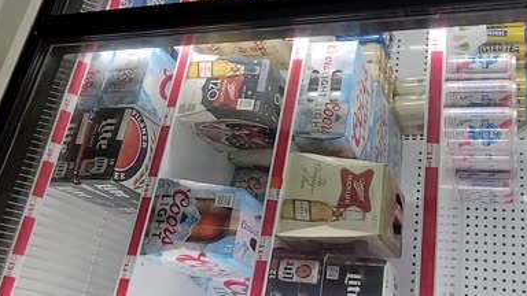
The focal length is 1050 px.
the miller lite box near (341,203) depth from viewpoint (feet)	7
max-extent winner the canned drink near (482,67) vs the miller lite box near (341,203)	miller lite box
